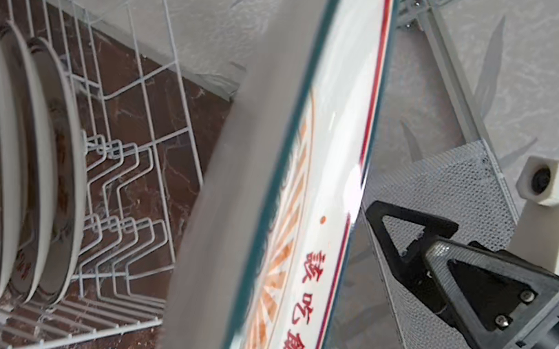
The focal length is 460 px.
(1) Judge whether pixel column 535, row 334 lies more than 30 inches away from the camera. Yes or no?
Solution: no
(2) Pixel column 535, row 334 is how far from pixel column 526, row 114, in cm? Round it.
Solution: Taking depth into account, pixel column 526, row 114 and pixel column 535, row 334 are 56 centimeters apart.
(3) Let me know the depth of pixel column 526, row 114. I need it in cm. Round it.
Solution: The z-distance from the camera to pixel column 526, row 114 is 85 centimeters.
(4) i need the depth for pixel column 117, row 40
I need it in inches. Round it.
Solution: The distance between the lens and pixel column 117, row 40 is 27 inches.
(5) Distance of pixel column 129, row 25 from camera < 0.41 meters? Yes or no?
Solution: no
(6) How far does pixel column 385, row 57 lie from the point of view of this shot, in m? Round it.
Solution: The estimated depth of pixel column 385, row 57 from the camera is 0.20 meters.
